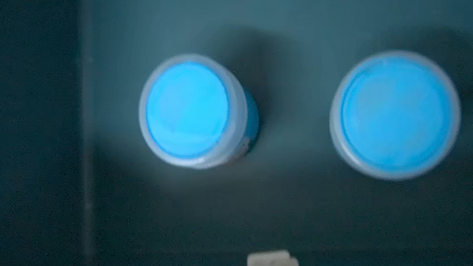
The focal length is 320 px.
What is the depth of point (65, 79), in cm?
13.5
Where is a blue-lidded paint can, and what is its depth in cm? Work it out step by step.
Pixel: (394, 114)
Endpoints: (330, 115), (460, 115)
Apparent span = 460 - 330 = 130 px
Physical span ≈ 3.4 cm
Distance from the camera = focal length × physical span / apparent span = 320 × 3.4 / 130 = 8.4 cm
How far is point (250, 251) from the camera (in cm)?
12.6
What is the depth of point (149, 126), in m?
0.103
